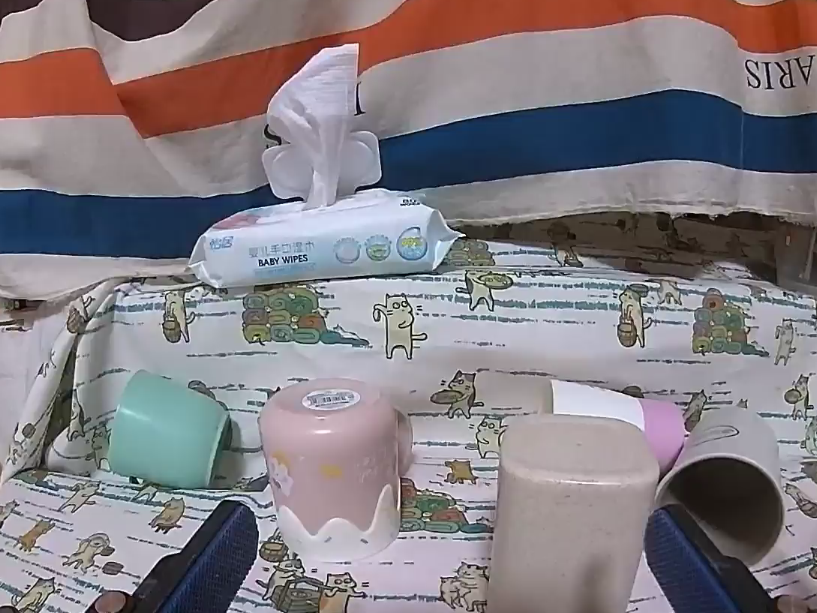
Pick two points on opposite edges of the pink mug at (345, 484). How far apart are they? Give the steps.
Physical size ≈ 11.1 cm
Edges: (325, 379), (359, 558)
Size in the image = sqrt((359 - 325)^2 + (558 - 379)^2) = 182 px
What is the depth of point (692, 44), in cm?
28.3
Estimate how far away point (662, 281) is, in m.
0.376
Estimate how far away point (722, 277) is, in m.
0.432
